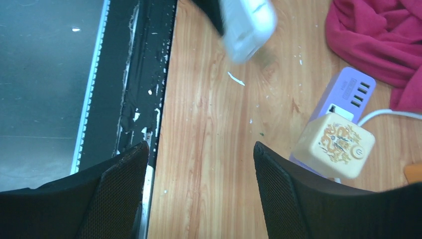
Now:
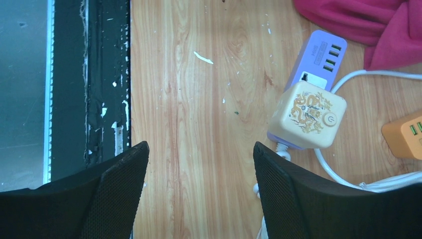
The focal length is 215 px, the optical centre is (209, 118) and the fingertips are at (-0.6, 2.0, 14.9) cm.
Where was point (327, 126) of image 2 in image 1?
[354, 158]
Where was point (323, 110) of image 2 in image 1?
[352, 142]
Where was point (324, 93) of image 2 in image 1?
[354, 126]
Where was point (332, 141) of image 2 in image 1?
[358, 173]
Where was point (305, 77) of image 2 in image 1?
[333, 109]
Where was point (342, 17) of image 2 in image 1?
[372, 58]
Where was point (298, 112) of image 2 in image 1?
[328, 141]
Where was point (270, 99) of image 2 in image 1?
[296, 125]
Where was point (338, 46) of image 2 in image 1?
[367, 84]
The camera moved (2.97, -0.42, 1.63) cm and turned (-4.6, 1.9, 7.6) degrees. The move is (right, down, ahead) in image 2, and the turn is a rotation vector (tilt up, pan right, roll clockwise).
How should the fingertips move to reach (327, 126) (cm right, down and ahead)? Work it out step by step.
In image 1: (354, 158)
Lens distortion: small
Without the rotation = (354, 158) rotated by (4.6, -1.9, -7.6) degrees = (346, 121)
Disparity in x = 346 - 327 = 19 px
Pixels from centre = 346 - 209 = 137 px
Depth = (focal length * move right - pixels from centre * move ahead) / disparity = (215 * 2.97 - 137 * 1.63) / 19 = (638.55 - 223.31) / 19 = 415.24 / 19 = 21.9 cm
Right of the camera = (x - centre x) * depth / focal length = (327 - 209) * 21.9 / 215 = 12.0 cm
Down from the camera = (y - centre y) * depth / focal length = (126 - 118) * 21.9 / 215 = 0.8 cm
From the fingertips = (right, down, depth) - fingertips = (12.0, 0.8, 21.9) - (-0.6, 2.0, 14.9) = (12.6, -1.2, 7.0) cm
Would closing now pinch that exact spot? no
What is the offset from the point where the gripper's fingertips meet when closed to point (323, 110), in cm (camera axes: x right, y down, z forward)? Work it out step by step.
In image 1: (352, 142)
Lens distortion: small, but the shift is too small to rely on once the turn is undone
Estimated depth ≈ 21.3 cm
Right of the camera = (x - centre x) * depth / focal length = (323 - 209) * 21.3 / 215 = 11.3 cm
Down from the camera = (y - centre y) * depth / focal length = (110 - 118) * 21.3 / 215 = -0.8 cm
From the fingertips = (right, down, depth) - fingertips = (11.3, -0.8, 21.3) - (-0.6, 2.0, 14.9) = (11.9, -2.8, 6.4) cm
Would closing now pinch that exact spot? no
